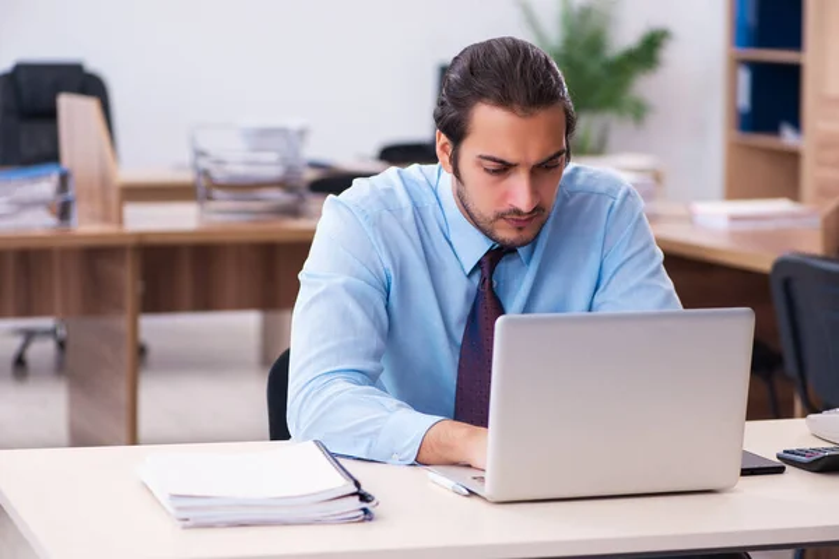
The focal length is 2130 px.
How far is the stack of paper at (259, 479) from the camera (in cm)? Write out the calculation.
Opposite edges: (148, 488), (359, 482)
True size across the view ~ 23.6 cm
Size in pixels = sqrt((359 - 148)**2 + (488 - 482)**2) = 211 px
Depth = focal length * true size / size in pixels = 2130 * 23.6 / 211 = 238.2 cm
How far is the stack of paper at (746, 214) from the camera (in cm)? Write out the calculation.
Opposite edges: (692, 215), (814, 211)
True size across the view ~ 34.0 cm
Size in pixels = sqrt((814 - 692)**2 + (215 - 211)**2) = 122 px
Depth = focal length * true size / size in pixels = 2130 * 34.0 / 122 = 593.6 cm
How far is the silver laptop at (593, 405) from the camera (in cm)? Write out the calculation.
Opposite edges: (431, 468), (741, 458)
True size across the view ~ 34.8 cm
Size in pixels = sqrt((741 - 431)**2 + (468 - 458)**2) = 310 px
Depth = focal length * true size / size in pixels = 2130 * 34.8 / 310 = 239.1 cm
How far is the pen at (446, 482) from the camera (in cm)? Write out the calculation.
Opposite edges: (427, 473), (470, 495)
True size across the view ~ 5.8 cm
Size in pixels = sqrt((470 - 427)**2 + (495 - 473)**2) = 48 px
Depth = focal length * true size / size in pixels = 2130 * 5.8 / 48 = 257.4 cm
